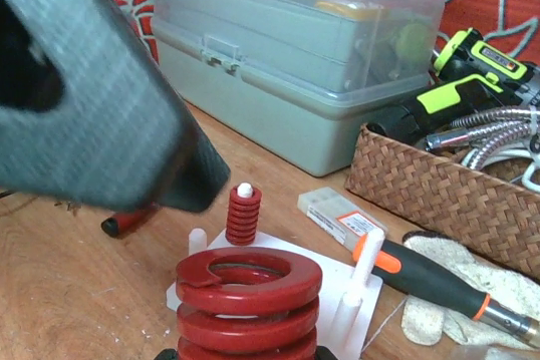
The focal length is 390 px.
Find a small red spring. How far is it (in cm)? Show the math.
Pixel: (245, 215)
Opposite edges: (227, 212), (258, 216)
Size in the image = √((258 − 227)² + (216 − 212)²) = 31 px
True size ≈ 2.9 cm
Distance = focal length × true size ÷ size in the image = 390 × 2.9 ÷ 31 = 36.5 cm
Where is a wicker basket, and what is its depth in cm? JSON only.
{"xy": [448, 194], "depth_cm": 40.8}
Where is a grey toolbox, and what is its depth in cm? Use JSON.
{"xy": [287, 73], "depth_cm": 48.1}
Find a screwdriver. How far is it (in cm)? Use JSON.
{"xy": [428, 285], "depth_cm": 33.6}
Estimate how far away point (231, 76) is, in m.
0.552
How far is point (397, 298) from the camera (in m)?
0.360
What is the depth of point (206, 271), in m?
0.076
